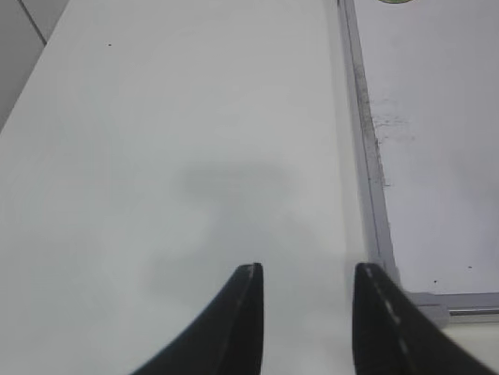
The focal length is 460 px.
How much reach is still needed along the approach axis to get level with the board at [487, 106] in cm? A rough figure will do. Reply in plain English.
32 cm in the pointing direction.
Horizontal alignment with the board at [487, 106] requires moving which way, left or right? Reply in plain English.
The answer is right.
